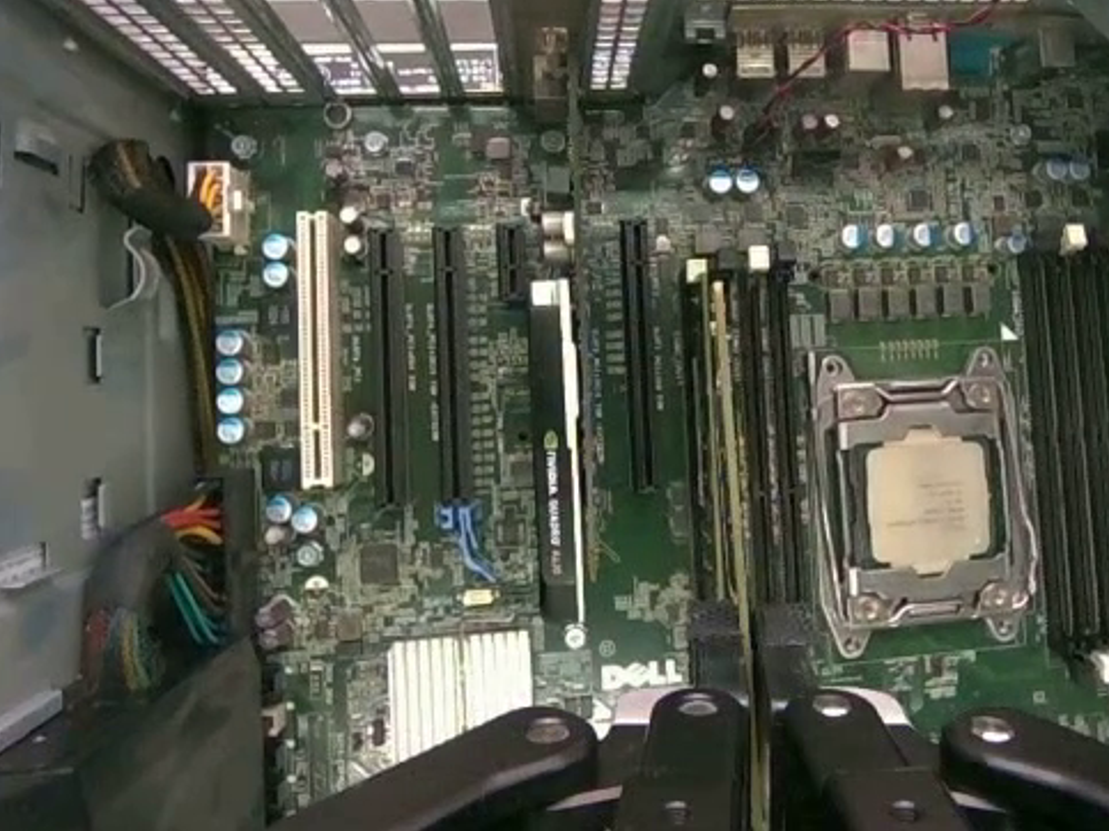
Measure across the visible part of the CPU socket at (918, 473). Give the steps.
True size ≈ 8.3 cm
Edge pixels: (910, 381), (932, 624)
Apparent size = √((932 - 910)² + (624 - 381)²) = 244 px
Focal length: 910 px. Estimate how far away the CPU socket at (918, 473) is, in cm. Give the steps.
Depth = focal length × true size / apparent size = 910 × 8.3 / 244 = 31.0 cm
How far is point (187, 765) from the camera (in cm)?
21.1
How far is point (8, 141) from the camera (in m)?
0.20
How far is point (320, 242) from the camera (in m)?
0.28
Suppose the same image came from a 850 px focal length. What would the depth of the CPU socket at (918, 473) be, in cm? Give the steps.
Depth = focal length × true size / apparent size = 850 × 8.3 / 244 = 28.9 cm
